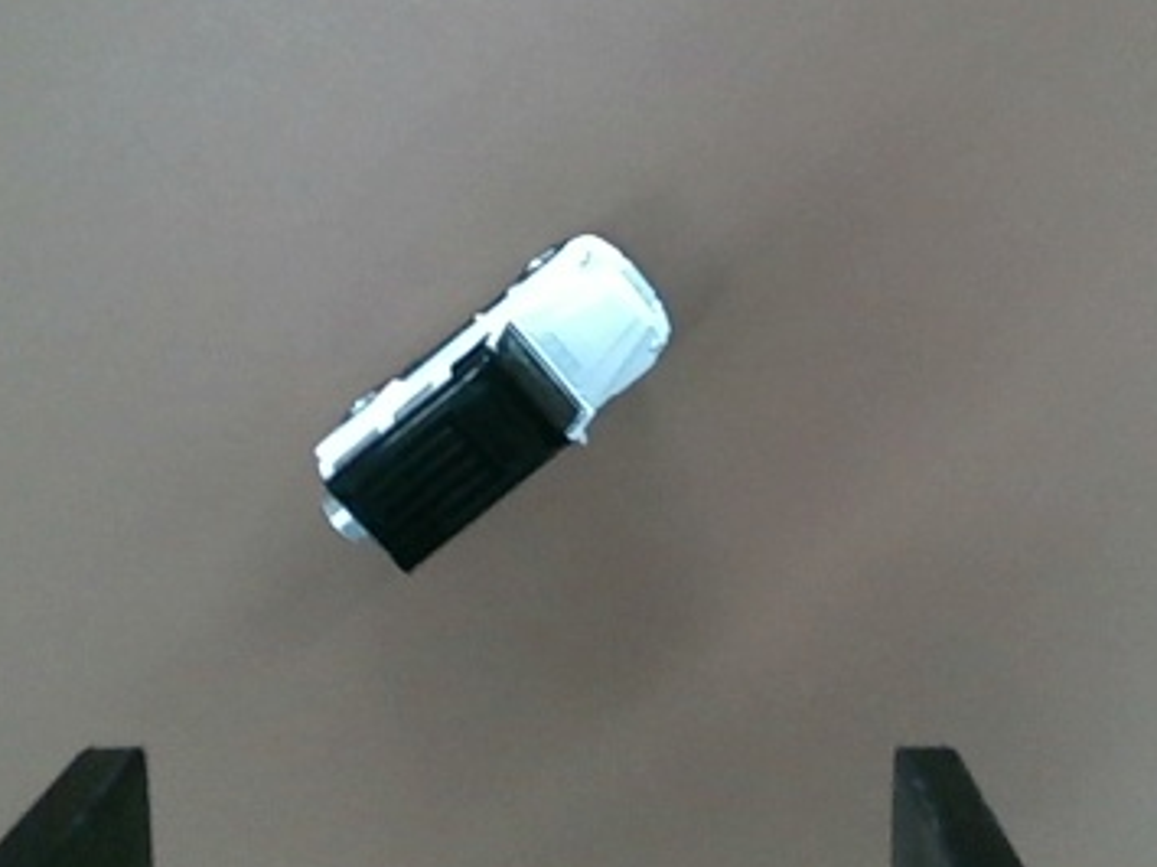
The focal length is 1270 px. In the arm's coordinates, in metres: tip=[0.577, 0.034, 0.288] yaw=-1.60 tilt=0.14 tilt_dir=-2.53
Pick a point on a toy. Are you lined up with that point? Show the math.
Toy: pixel (490, 399)
Where the gripper would land: (503, 321)
Offset right in the picture ≈ -0.005 m
Offset up in the picture ≈ -0.022 m
Picture right, in the arm's axes = (cos(yaw), sin(yaw)) = (cos(-1.60), sin(-1.60)) = (-0.029, -1.000)
Picture up, in the arm's axes = (-sin(yaw), cos(yaw)) = (1.000, -0.029)
Move = offset right · picture right + offset up · picture up = -0.005 · (-0.029, -1.000) + (-0.022) · (1.000, -0.029) = (-0.022, 0.006) m
Goal = tip + move = (0.577, 0.034) + (-0.022, 0.006) = (0.555, 0.040) m
Length of the move = √((-0.022)² + 0.006²) = 0.023 m
Lined up (within 0.02 m)? 0.023 ≥ 0.02, so no
